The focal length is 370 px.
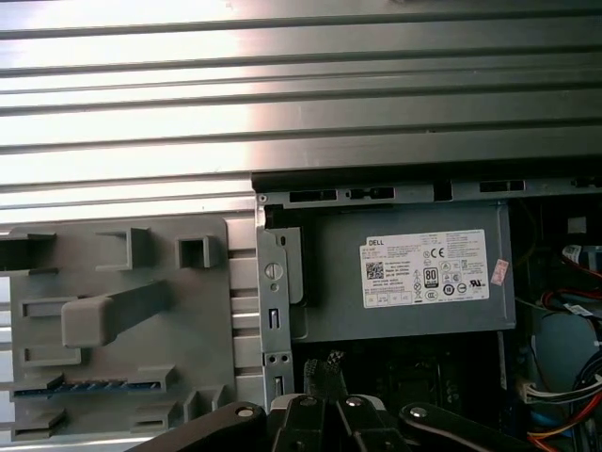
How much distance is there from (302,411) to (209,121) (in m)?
0.340

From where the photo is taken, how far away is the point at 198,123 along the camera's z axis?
385mm

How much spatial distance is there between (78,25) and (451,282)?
438 millimetres

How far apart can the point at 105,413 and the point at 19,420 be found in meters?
0.078

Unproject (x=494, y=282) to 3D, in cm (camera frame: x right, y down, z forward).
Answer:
(11.9, 3.1, 22.6)

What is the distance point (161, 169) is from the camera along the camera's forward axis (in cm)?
38.2

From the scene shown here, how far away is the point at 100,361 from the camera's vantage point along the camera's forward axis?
1.205 feet

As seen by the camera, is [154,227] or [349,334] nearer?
[349,334]

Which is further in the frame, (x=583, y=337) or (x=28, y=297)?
(x=28, y=297)

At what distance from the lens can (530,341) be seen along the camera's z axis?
0.368 meters

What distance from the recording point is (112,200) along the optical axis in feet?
1.247

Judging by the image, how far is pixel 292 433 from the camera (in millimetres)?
89

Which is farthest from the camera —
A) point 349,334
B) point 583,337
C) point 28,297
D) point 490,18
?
point 490,18

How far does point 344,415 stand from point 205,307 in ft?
0.960

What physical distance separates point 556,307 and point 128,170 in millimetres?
433

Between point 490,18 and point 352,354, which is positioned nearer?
point 352,354

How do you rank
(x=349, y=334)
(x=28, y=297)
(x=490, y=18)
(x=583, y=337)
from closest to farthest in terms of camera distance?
(x=349, y=334), (x=583, y=337), (x=28, y=297), (x=490, y=18)

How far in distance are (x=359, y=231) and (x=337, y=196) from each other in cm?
2.6

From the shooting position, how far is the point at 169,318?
1.218 feet

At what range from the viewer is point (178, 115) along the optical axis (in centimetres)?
38.5

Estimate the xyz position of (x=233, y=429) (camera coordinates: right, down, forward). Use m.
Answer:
(-0.017, 0.050, 0.094)

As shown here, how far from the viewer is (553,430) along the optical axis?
325 mm

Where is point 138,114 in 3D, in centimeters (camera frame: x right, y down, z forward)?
(-16.7, -12.1, 38.4)
